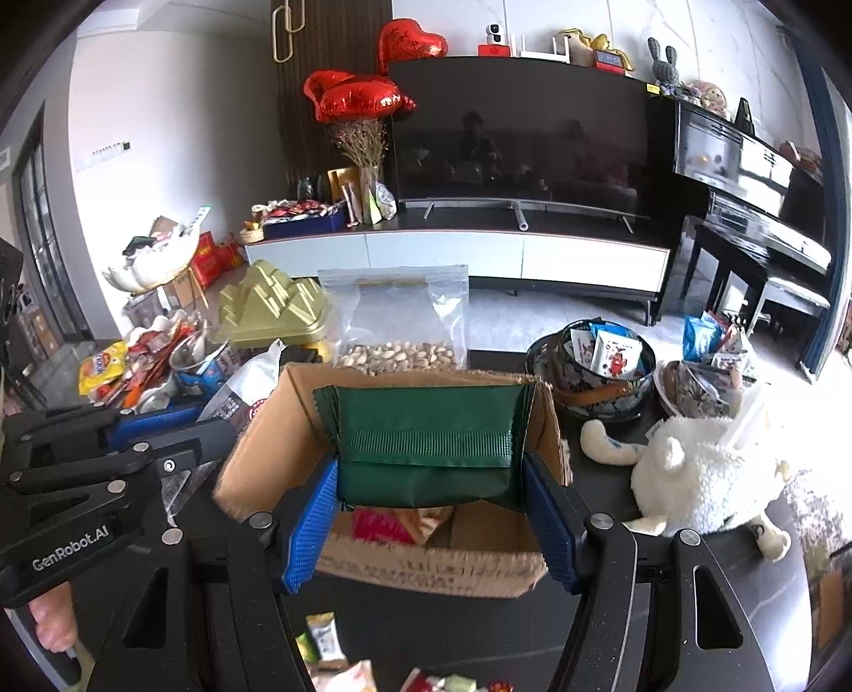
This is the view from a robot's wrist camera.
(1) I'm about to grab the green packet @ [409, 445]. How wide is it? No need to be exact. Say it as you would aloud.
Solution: Four centimetres.
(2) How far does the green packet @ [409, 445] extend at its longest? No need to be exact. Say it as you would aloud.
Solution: Seven centimetres.
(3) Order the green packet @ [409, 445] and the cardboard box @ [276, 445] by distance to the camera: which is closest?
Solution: The green packet.
